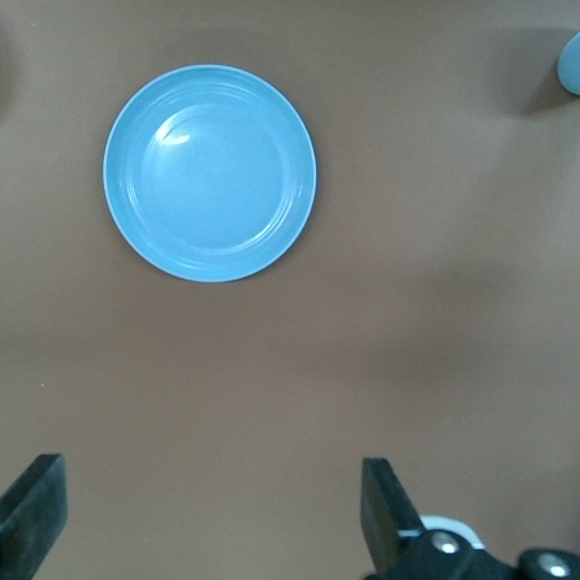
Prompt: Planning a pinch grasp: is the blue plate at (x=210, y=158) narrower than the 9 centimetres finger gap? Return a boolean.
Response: false

